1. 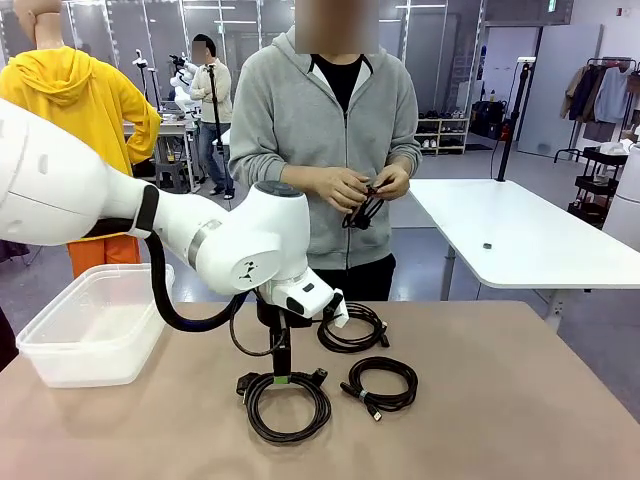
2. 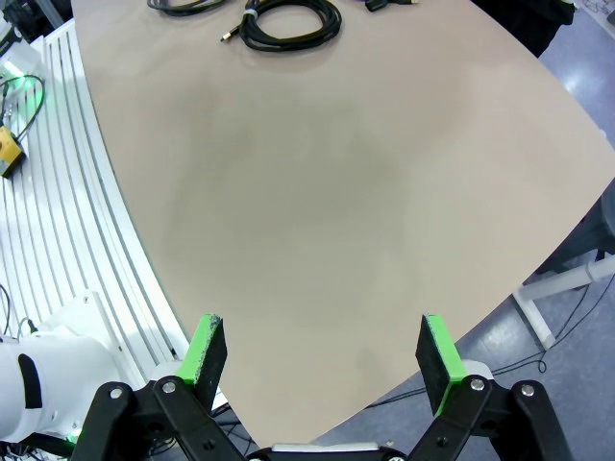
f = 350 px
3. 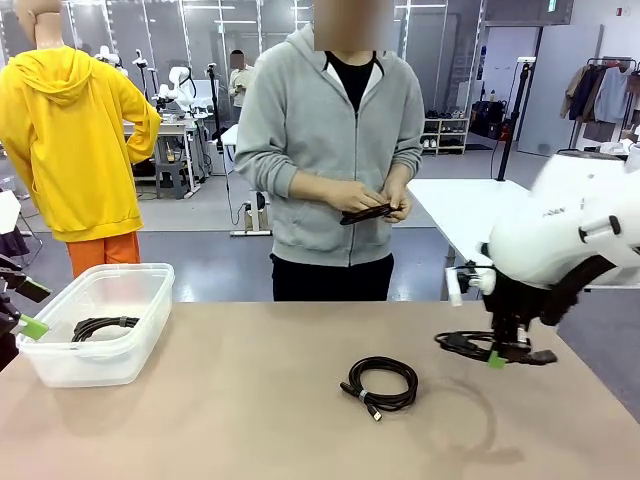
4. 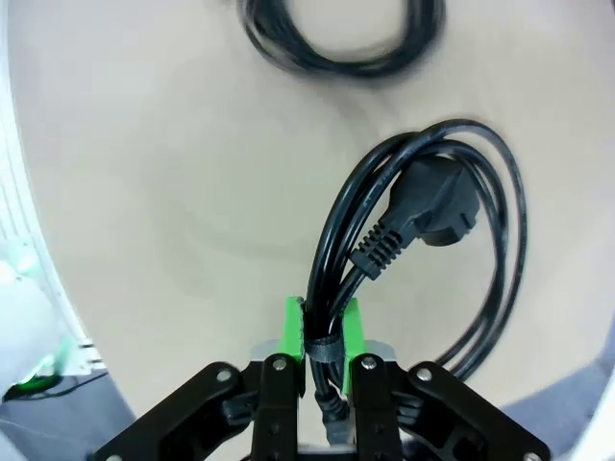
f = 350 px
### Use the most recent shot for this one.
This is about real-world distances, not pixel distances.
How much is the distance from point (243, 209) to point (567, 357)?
17 in

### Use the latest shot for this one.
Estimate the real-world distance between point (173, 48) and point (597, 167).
15 in

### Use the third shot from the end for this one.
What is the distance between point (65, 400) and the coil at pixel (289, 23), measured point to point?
22 in

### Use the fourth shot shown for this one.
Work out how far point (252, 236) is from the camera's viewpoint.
10 in

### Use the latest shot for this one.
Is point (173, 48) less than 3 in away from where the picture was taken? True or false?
false

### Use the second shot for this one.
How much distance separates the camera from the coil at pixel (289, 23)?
16 in

